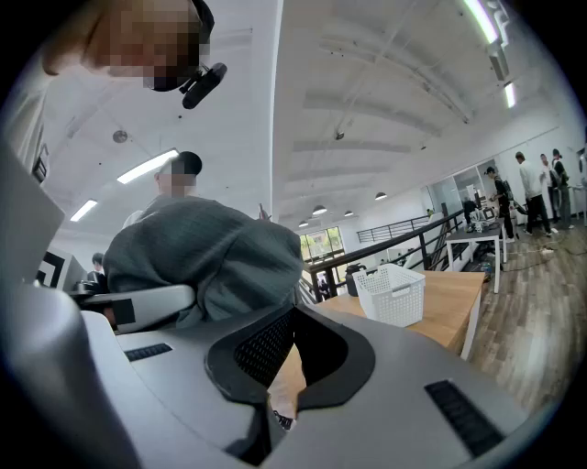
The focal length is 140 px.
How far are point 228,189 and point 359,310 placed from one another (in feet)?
15.59

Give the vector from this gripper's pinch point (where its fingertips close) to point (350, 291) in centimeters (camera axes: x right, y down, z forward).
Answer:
(41.1, 34.7, 80.6)

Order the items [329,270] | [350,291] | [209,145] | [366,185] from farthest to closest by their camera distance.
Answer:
[366,185] > [209,145] > [329,270] > [350,291]

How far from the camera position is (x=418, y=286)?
42.5 cm

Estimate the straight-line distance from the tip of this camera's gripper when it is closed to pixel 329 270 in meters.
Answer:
1.12

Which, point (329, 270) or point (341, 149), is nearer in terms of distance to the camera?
point (329, 270)

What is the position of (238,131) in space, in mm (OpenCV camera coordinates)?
(-1169, -2177, 2364)

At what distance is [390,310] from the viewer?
17.91 inches

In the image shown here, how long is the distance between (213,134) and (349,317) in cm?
347.1

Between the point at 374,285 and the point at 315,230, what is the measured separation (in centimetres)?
688.5

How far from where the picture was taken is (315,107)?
6.890 feet

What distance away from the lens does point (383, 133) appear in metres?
3.04

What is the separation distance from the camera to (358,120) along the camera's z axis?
257.8cm

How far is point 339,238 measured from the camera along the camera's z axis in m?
7.45

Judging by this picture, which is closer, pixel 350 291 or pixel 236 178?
pixel 350 291

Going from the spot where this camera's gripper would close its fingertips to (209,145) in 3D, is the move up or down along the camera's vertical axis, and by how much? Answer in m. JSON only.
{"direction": "up", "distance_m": 2.044}

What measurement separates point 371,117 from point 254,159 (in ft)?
10.36

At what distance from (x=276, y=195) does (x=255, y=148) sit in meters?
1.59

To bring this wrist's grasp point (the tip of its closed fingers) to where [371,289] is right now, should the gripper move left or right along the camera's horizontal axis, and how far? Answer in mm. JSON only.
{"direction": "right", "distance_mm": 470}

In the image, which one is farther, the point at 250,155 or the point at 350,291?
the point at 250,155

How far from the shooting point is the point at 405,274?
56.6 cm

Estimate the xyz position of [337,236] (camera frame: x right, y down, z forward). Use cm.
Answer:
(241.7, 4.9, 746.6)

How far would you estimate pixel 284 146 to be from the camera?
1.18 m

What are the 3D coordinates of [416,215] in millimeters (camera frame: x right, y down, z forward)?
(5215, -863, 4739)

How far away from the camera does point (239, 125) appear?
2.25 meters

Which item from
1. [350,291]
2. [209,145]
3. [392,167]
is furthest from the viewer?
[392,167]

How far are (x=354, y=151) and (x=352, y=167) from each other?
810mm
